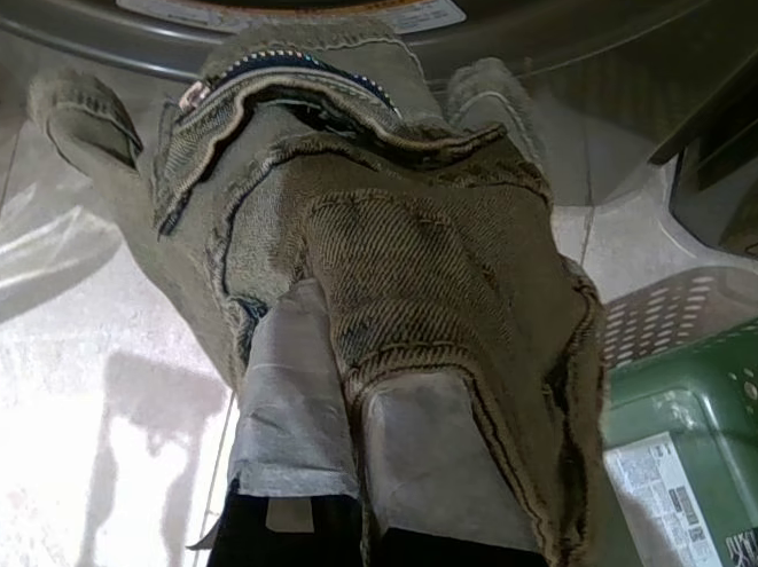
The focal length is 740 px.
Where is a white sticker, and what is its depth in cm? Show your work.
Pixel: (671, 540)
Edge pixels: (636, 547), (703, 520)
Size in pixels = √((703 - 636)² + (547 - 520)²) = 72 px
Actual size ≈ 7.0 cm
Depth = focal length × actual size / size in pixels = 740 × 7.0 / 72 = 71.9 cm
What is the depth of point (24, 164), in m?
0.89
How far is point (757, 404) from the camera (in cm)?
68.2
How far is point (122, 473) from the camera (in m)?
0.85
